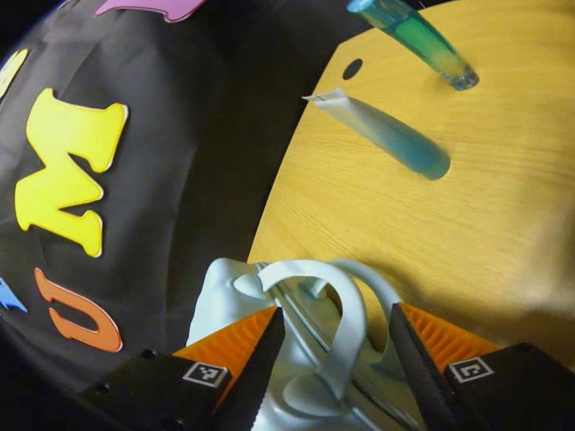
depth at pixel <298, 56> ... 0.45 metres
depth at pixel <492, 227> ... 0.12 metres
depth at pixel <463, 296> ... 0.13 metres
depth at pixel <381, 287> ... 0.15 metres
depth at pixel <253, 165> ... 0.49 metres
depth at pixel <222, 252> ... 0.52 metres
